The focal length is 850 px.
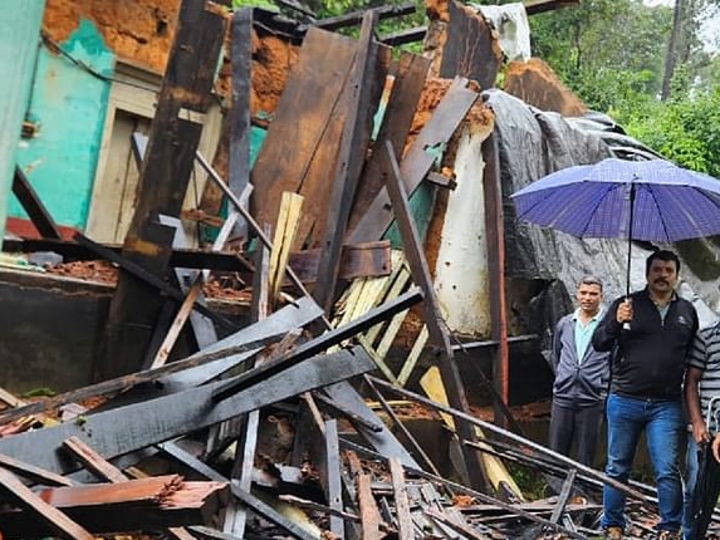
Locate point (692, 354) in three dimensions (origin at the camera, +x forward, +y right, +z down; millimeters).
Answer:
(5196, 2124, 541)

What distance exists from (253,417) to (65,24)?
6.00m

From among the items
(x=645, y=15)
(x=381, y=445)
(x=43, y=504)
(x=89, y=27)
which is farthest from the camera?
(x=645, y=15)

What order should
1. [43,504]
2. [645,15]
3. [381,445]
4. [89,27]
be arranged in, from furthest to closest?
[645,15], [89,27], [381,445], [43,504]

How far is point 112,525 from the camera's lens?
3.05 m

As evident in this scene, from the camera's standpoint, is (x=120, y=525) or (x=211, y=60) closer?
(x=120, y=525)

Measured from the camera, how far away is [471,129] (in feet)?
27.5

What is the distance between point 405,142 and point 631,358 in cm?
361

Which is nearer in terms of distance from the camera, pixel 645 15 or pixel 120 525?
pixel 120 525

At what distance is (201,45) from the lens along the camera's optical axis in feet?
21.7

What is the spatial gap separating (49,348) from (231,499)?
2.45 m

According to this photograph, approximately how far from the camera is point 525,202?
6.34m

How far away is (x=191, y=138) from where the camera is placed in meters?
6.59

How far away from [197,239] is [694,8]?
27.4m

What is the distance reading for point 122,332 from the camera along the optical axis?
6402 mm

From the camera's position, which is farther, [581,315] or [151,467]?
[581,315]

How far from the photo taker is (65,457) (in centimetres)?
376

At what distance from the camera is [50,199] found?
9509 millimetres

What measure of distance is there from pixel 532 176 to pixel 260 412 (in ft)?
14.1

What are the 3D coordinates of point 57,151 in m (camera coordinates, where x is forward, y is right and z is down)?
(9.51, -3.09, -1.23)

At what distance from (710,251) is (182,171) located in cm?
584

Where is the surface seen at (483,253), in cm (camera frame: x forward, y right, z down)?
(850, 125, -17)

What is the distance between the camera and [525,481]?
23.6 feet
